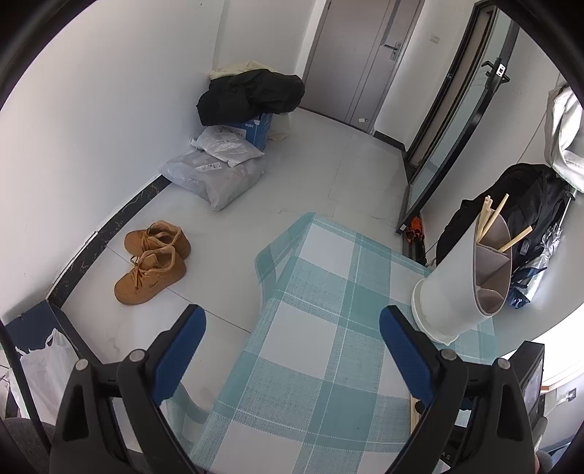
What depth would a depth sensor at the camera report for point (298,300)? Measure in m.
0.262 metres

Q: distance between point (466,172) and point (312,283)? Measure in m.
0.985 metres

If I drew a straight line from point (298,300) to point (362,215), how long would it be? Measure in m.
0.947 metres

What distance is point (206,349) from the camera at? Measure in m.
0.568 metres

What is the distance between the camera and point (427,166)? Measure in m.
1.171 metres

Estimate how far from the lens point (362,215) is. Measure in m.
1.110 metres

